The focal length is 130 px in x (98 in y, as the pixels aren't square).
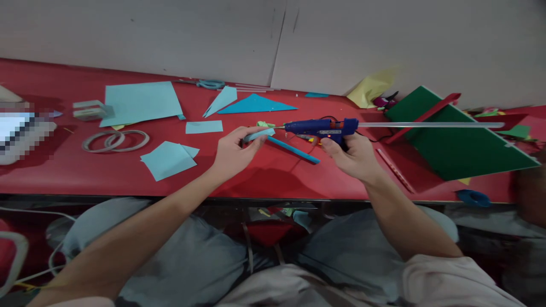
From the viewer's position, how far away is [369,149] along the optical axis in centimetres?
20.7

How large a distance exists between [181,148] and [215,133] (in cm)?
10.7

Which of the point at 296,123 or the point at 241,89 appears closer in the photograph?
the point at 296,123

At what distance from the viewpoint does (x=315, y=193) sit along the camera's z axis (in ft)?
1.050

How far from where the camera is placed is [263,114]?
19.54 inches

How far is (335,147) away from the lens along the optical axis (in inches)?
8.20

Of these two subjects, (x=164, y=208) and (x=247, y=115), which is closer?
(x=164, y=208)

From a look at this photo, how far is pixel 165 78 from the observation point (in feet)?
1.941

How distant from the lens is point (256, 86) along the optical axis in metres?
0.595

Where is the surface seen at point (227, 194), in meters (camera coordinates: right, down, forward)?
(-0.085, 0.113, 0.289)

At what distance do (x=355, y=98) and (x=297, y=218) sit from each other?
98.8cm

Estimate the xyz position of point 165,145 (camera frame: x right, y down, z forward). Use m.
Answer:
(-0.272, -0.031, 0.362)

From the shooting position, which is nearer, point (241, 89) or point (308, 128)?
point (308, 128)

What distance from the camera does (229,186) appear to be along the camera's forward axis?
0.303m

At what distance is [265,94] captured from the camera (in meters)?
0.570

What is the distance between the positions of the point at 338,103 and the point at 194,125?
0.602m

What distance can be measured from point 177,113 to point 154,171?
261 millimetres

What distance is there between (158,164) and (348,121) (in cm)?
40.7

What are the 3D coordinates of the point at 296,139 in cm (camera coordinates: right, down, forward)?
(9.3, -6.3, 41.8)

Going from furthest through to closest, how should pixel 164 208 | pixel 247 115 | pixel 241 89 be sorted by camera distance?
1. pixel 241 89
2. pixel 247 115
3. pixel 164 208

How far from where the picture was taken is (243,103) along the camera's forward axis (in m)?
0.515

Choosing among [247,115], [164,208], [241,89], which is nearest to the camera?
[164,208]

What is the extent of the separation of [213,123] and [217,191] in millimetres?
286
